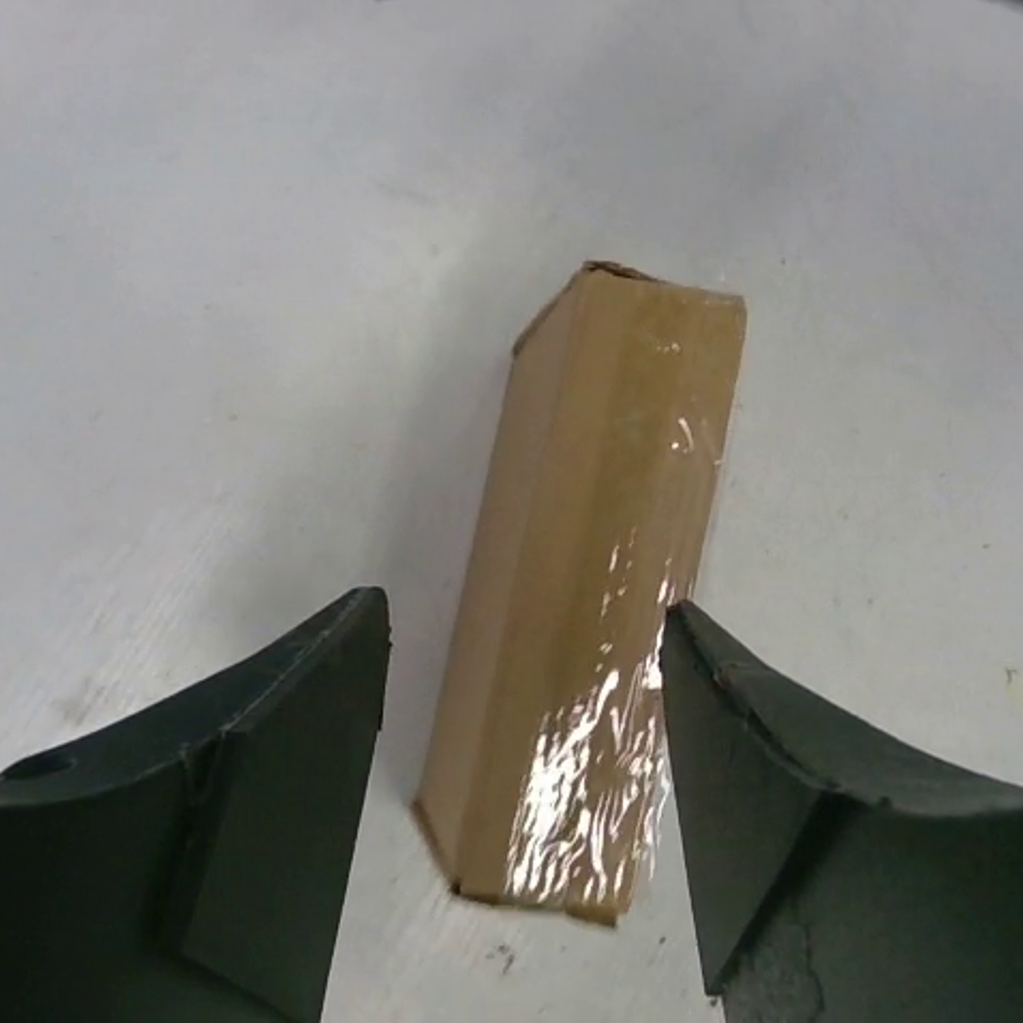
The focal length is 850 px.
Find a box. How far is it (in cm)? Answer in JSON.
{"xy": [538, 797], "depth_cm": 23.4}
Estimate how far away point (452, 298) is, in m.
0.330
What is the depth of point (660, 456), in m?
0.251
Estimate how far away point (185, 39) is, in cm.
30.9
